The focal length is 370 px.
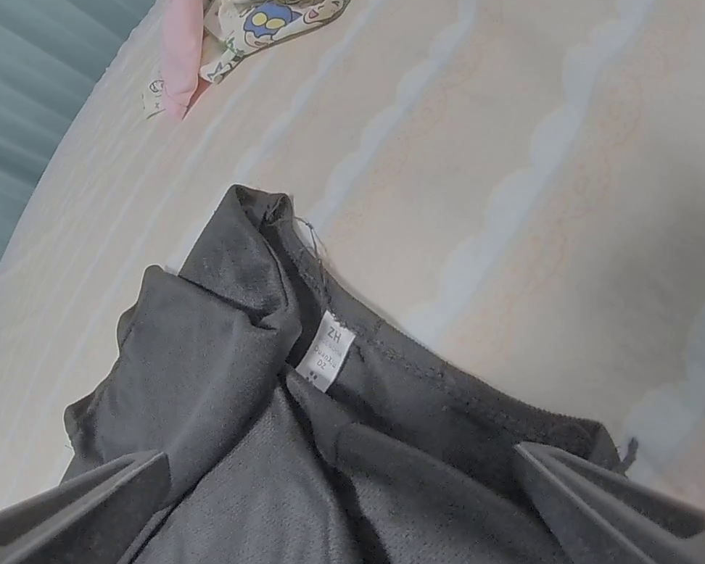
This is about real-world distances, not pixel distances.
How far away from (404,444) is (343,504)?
0.029 m

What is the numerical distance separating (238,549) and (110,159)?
49.6cm

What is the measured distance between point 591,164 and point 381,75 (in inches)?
4.62

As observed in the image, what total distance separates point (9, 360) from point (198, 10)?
622 mm

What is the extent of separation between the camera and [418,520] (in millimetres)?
95

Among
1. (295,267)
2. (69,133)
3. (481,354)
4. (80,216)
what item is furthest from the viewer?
(69,133)

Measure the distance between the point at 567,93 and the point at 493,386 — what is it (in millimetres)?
109

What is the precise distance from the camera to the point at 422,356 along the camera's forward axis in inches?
4.89

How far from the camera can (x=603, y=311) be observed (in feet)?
0.319

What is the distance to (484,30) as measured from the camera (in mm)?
152

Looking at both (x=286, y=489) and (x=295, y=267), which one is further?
(x=295, y=267)

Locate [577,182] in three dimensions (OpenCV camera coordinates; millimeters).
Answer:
(75, -32, 111)

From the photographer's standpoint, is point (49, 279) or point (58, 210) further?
point (58, 210)

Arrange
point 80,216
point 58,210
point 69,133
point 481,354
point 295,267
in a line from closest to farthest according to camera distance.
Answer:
1. point 481,354
2. point 295,267
3. point 80,216
4. point 58,210
5. point 69,133

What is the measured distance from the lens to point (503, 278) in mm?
118

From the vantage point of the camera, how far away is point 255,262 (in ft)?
0.551

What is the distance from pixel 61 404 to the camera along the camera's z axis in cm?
29.0

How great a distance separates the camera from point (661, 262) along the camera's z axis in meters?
0.090

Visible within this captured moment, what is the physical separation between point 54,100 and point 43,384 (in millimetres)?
1349

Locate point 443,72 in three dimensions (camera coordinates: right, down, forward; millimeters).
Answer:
(43, -97, 159)

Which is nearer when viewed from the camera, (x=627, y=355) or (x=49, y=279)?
(x=627, y=355)

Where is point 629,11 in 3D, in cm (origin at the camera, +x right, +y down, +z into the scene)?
(11.7, -11.0, 11.3)

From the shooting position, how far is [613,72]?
11.2 centimetres
